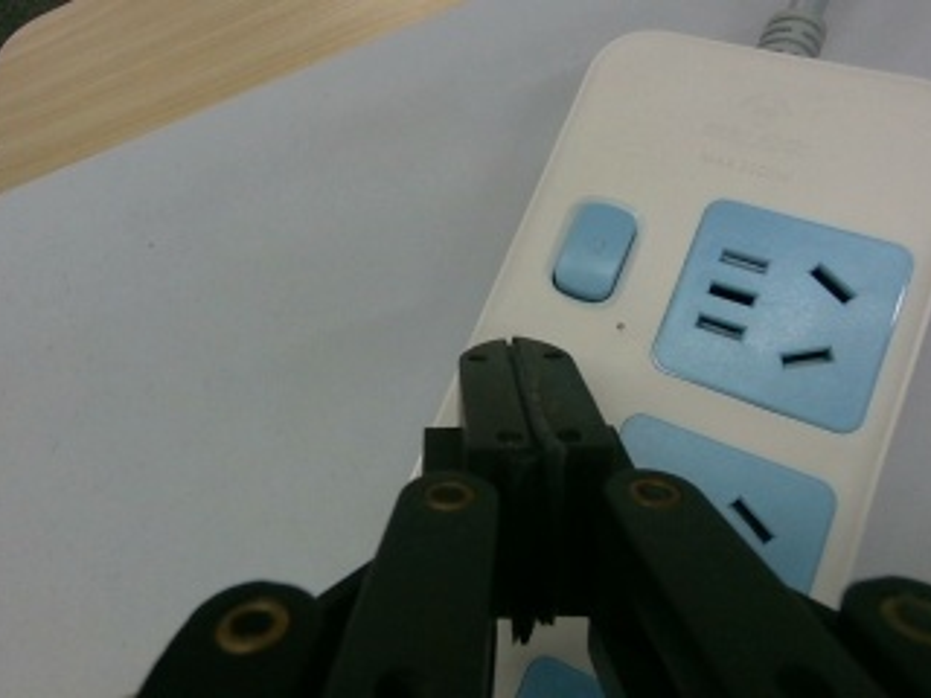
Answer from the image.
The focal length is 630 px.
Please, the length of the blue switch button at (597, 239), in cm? 1.9 cm
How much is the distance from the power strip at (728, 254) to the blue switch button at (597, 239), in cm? 2.3 cm
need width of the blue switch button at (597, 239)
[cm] 1.1 cm
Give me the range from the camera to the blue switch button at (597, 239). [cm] 11.5 cm
